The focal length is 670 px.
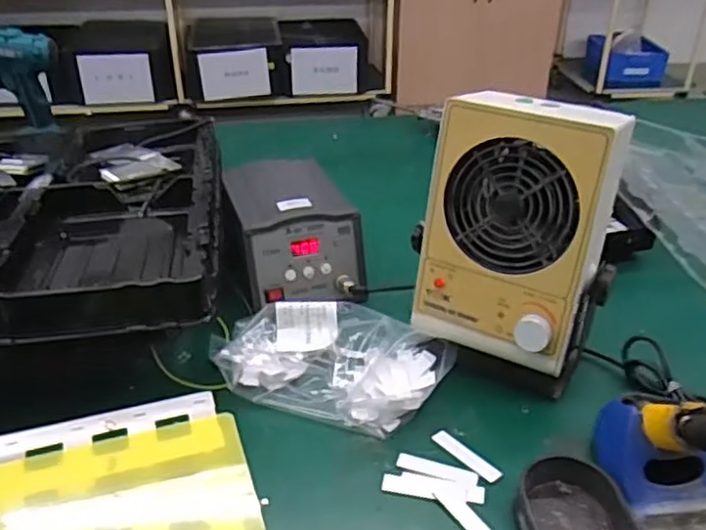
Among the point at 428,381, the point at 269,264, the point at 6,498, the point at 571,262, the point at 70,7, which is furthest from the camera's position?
the point at 70,7

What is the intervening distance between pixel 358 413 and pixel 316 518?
0.107m

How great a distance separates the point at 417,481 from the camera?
52.4cm

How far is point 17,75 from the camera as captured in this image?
973 mm

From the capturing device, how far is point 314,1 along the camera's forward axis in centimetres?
270.9

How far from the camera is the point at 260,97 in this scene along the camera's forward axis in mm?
2705

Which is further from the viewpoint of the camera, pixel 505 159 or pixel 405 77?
pixel 405 77

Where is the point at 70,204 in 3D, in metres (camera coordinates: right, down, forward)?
(-0.287, -0.061, 0.683)

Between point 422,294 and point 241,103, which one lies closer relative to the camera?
point 422,294

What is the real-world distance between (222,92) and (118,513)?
98.43 inches

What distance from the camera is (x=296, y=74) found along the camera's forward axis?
2.669 m

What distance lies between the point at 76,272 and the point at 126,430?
256 mm

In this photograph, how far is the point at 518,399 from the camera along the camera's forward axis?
1.961 ft

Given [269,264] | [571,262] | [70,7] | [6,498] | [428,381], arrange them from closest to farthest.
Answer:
[6,498]
[571,262]
[428,381]
[269,264]
[70,7]

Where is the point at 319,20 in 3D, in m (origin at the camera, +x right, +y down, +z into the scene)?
(-0.139, -1.009, 2.768)

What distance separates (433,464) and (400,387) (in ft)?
0.272

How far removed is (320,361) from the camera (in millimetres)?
621

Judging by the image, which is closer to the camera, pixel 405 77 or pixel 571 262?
pixel 571 262

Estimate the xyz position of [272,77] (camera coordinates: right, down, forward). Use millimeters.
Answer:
(-318, -738, 2649)

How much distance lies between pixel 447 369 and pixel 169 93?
2.337m

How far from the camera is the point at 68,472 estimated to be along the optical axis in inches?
14.05

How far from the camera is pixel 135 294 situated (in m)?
0.664

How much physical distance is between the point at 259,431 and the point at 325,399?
0.064m
